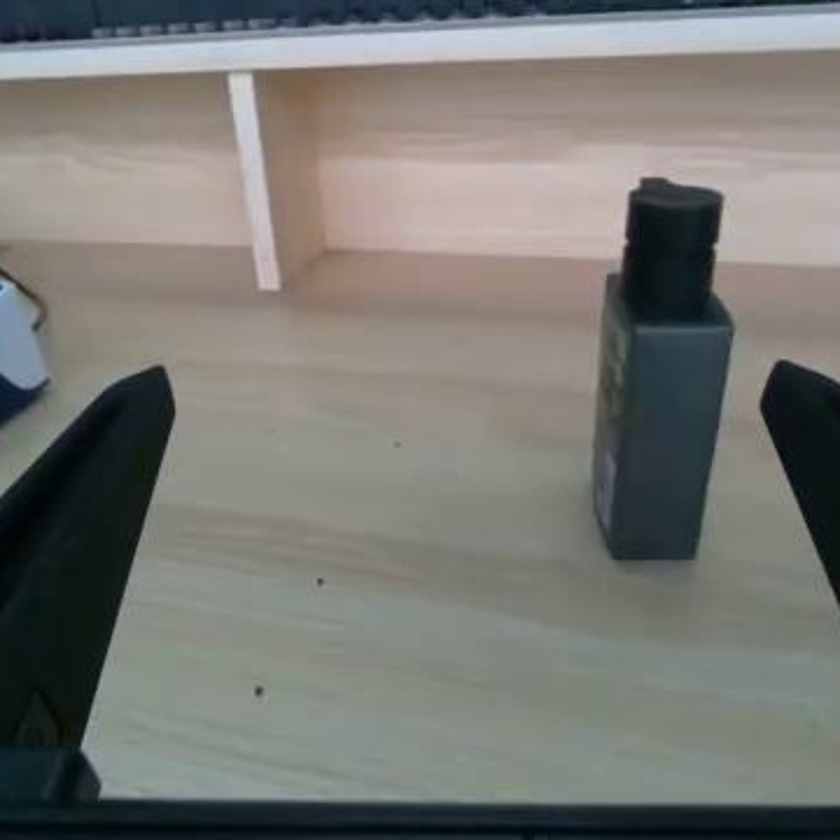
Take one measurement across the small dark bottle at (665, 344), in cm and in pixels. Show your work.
Actual span ~ 14.0 cm
Endpoints: (648, 559), (679, 184)
Apparent span = sqrt((679 - 648)**2 + (559 - 184)**2) = 376 px
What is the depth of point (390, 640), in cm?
27.8
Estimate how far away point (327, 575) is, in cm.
30.9
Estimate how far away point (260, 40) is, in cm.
49.1
